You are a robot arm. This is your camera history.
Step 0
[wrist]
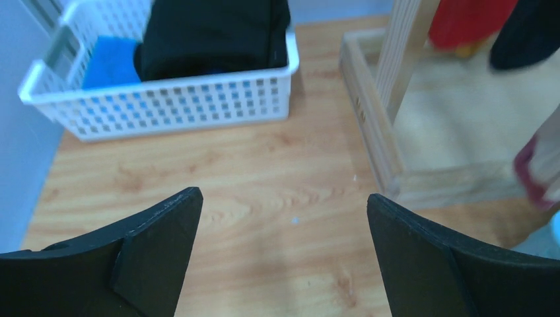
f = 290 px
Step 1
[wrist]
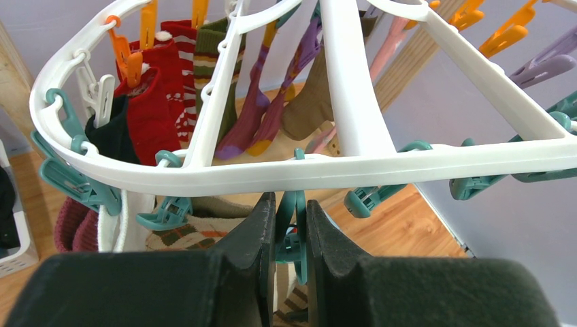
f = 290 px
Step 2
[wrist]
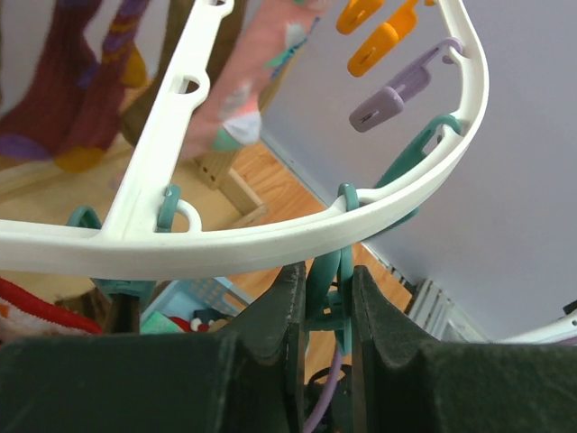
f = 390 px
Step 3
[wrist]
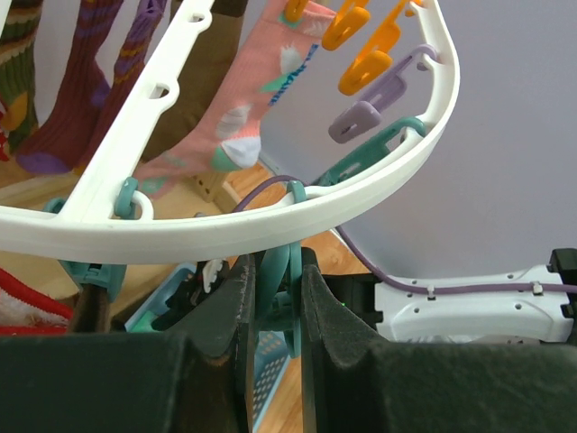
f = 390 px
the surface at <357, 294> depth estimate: 42.9 cm
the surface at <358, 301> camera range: 42.4 cm
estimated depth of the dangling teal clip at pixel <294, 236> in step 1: 13.6 cm
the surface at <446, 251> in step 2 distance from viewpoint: 82.2 cm
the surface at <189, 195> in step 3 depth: 72.7 cm
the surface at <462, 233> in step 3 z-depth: 78.5 cm
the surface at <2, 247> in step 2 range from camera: 9.6 cm
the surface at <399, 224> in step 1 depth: 74.7 cm
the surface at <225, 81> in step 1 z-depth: 18.9 cm
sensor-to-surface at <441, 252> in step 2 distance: 83.4 cm
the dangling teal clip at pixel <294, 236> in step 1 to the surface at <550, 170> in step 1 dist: 11.1 cm
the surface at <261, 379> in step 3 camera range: 55.7 cm
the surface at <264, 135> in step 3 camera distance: 92.5 cm
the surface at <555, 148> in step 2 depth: 59.9 cm
